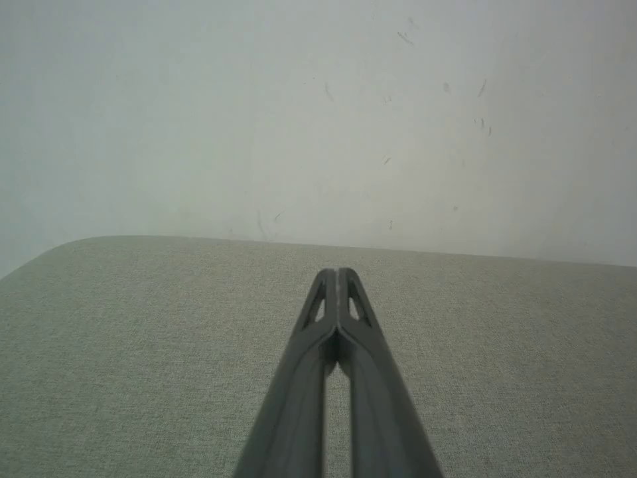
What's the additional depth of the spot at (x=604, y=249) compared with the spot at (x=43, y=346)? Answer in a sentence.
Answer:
Taking the spot at (x=43, y=346) as the reference, the spot at (x=604, y=249) is farther away by 369 millimetres.
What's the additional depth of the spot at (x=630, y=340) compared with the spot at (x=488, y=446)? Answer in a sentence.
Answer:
Taking the spot at (x=488, y=446) as the reference, the spot at (x=630, y=340) is farther away by 102 millimetres.
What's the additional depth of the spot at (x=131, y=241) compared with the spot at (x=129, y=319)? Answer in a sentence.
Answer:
Taking the spot at (x=129, y=319) as the reference, the spot at (x=131, y=241) is farther away by 189 millimetres.
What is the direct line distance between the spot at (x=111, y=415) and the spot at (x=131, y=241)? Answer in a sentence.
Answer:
The actual distance between the spot at (x=111, y=415) and the spot at (x=131, y=241) is close to 337 millimetres.
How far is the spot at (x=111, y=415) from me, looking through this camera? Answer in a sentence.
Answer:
The camera's distance to the spot at (x=111, y=415) comes out to 241 millimetres.
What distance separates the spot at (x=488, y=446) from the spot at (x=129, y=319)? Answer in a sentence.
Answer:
Taking depth into account, the spot at (x=488, y=446) and the spot at (x=129, y=319) are 340 millimetres apart.
